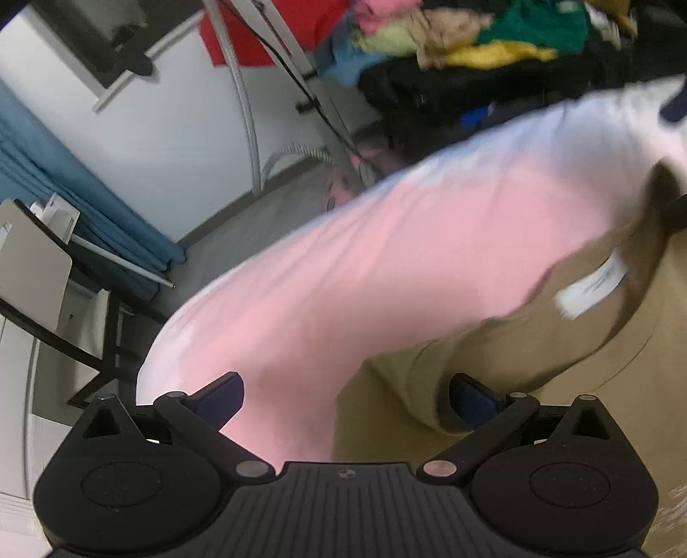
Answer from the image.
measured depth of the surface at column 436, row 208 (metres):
0.156
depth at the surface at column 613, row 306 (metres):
0.106
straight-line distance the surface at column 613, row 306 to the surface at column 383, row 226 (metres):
0.121
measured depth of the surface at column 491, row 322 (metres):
0.121
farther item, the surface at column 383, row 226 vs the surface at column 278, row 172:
surface at column 278, row 172
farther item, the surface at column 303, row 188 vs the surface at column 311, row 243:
surface at column 303, row 188
